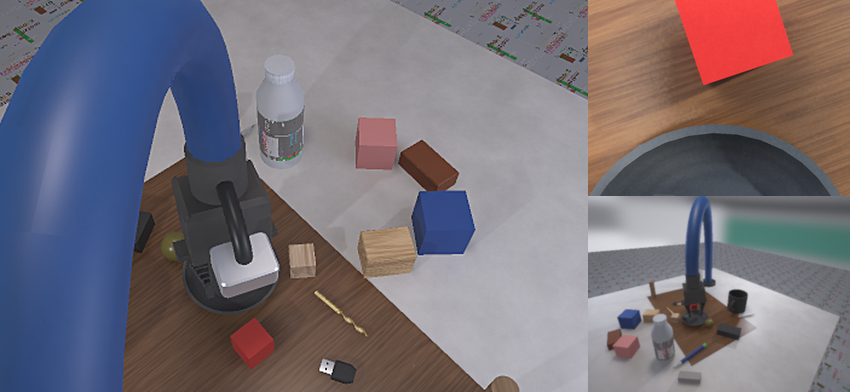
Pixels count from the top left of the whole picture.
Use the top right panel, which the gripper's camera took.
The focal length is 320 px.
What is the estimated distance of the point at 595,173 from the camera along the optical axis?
0.410 feet

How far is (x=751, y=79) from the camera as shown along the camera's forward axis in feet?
0.40

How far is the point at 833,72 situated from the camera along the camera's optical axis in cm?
12.3

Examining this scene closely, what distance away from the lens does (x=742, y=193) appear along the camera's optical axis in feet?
0.40

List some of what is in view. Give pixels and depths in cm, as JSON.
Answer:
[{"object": "cube", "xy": [733, 24], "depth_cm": 9.4}]

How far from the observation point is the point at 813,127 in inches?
4.90

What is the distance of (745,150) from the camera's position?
114mm

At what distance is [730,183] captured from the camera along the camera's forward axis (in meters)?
0.12

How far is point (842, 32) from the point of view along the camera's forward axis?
0.401 feet

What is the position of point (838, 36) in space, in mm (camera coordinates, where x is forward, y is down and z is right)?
(122, -24, 46)
